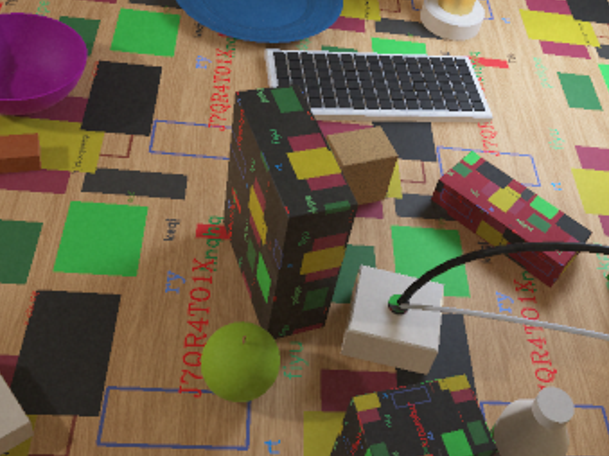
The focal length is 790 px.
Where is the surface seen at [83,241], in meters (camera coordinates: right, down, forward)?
(-0.234, 0.013, 0.860)

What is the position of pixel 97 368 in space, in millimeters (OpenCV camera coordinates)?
(-193, 132, 770)

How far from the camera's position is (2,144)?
0.90m

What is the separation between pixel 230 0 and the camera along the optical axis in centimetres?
116.0

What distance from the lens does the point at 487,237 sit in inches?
36.48

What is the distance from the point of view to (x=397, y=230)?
3.039ft

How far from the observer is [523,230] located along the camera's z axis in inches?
35.26

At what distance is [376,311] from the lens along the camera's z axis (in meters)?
0.79

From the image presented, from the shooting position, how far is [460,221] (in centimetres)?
94.3

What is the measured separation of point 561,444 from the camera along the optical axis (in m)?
0.64

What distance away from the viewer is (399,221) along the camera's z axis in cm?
93.5
